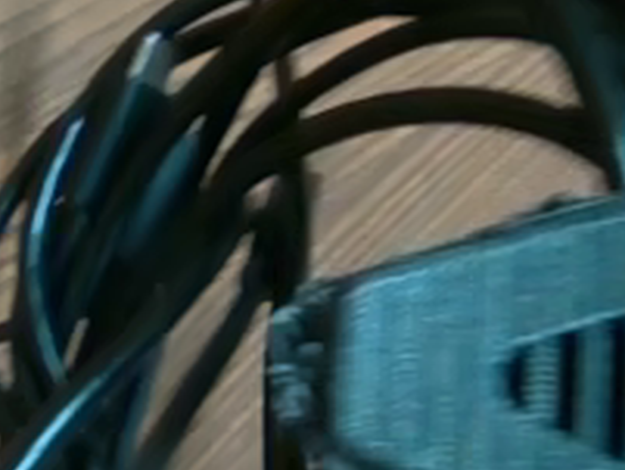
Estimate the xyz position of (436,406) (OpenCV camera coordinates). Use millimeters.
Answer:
(10, 15, 92)

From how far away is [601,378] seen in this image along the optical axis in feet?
0.319

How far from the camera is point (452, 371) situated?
0.093 metres

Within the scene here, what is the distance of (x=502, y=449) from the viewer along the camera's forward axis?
93 millimetres

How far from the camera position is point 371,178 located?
398 millimetres

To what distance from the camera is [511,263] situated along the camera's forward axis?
0.096 meters

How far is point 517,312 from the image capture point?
9.5cm

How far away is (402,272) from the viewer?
3.70 inches

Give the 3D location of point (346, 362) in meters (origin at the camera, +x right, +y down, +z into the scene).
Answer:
(0.003, 0.011, 0.091)

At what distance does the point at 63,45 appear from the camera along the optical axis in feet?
1.041

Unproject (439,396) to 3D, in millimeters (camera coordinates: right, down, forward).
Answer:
(11, 14, 93)

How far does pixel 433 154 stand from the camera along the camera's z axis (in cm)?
42.7
